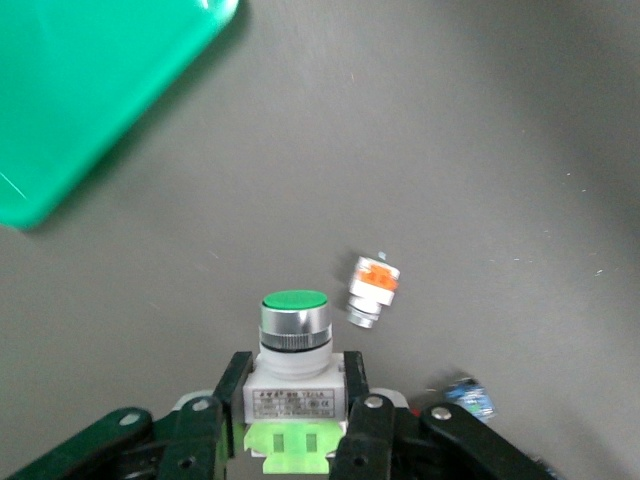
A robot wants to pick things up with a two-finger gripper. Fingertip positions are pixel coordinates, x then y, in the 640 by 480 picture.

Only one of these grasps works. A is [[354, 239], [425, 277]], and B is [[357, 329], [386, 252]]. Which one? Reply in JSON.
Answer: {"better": "B", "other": "slips"}

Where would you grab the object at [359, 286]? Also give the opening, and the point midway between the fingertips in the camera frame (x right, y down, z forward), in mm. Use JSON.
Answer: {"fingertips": [[341, 281], [395, 299]], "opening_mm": 58, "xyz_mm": [46, 46, 392]}

